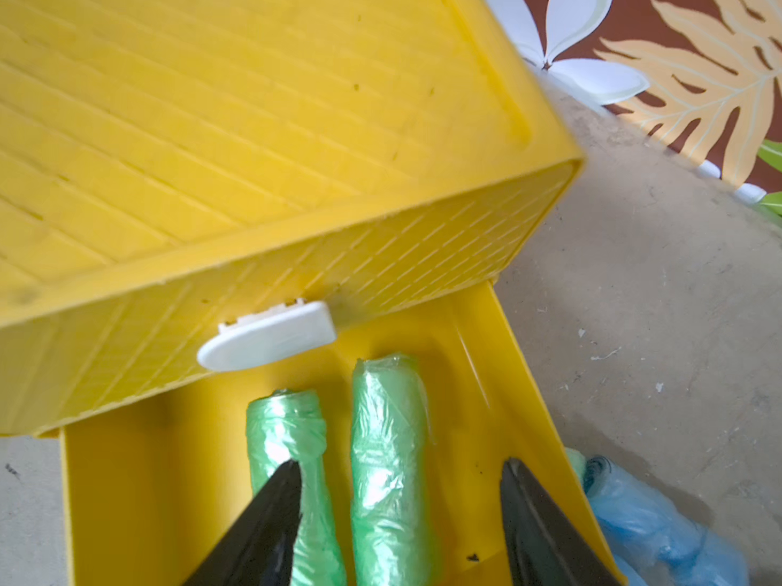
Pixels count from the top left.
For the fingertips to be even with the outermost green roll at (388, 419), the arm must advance 0.061 m.
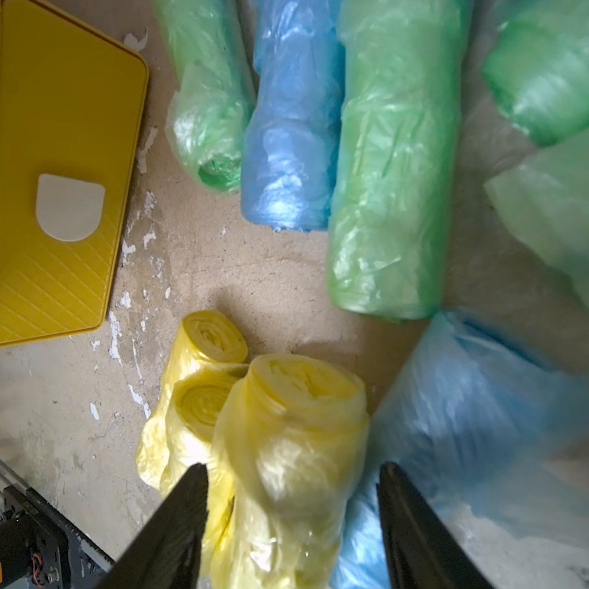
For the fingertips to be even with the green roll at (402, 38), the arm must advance 0.049 m.
